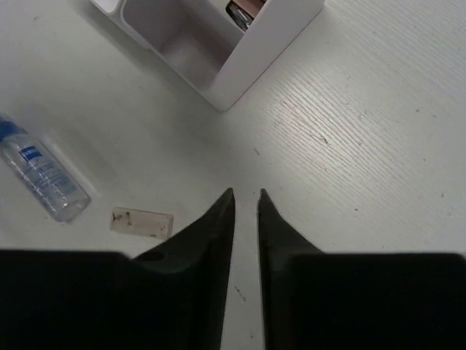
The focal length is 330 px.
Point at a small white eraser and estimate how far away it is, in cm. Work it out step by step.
Pixel: (137, 222)
Edge pixels: (111, 219), (171, 227)
Apparent size = √((171 - 111)² + (227 - 219)²) = 61 px
Actual size ≈ 5.8 cm
Depth = focal length · actual size / apparent size = 330 · 5.8 / 61 = 31.4 cm
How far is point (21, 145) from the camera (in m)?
0.292
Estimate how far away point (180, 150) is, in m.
0.305
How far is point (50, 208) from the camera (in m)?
0.284
